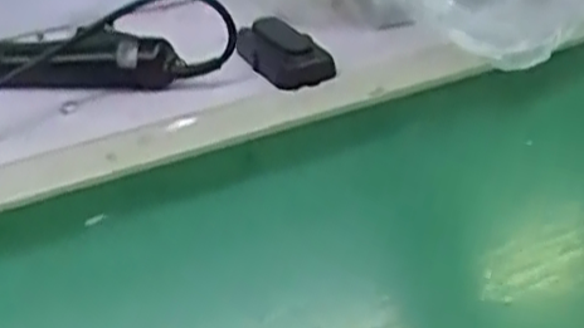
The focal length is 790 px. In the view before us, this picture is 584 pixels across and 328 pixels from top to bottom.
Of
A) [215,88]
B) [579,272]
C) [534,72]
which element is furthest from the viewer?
[579,272]

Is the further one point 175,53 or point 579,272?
point 579,272

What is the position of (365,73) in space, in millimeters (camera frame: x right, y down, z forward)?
(59, -72, 633)

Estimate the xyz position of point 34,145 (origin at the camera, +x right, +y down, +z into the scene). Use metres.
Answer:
(-0.193, -0.014, 0.618)

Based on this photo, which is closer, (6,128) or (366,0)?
(6,128)

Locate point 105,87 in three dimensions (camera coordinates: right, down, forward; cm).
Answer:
(-14.5, -6.0, 63.8)

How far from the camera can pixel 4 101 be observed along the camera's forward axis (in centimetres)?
64.1

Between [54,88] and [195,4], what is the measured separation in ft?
0.42

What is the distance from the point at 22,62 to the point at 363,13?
0.31 meters

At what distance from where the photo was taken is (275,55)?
25.70 inches

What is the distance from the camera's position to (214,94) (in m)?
0.62

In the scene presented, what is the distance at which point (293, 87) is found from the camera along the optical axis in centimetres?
63.2

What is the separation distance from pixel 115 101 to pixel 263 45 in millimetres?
132

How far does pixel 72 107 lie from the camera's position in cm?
62.7

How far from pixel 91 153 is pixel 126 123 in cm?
5.8

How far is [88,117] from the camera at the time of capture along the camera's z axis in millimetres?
621

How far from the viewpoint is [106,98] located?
62.5 cm

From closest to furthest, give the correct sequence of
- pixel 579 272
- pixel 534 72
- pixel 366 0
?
pixel 534 72 → pixel 366 0 → pixel 579 272

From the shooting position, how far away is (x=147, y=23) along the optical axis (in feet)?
2.24

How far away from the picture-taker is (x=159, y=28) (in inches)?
26.54

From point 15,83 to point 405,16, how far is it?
32.4 centimetres

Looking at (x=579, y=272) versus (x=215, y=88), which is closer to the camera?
(x=215, y=88)
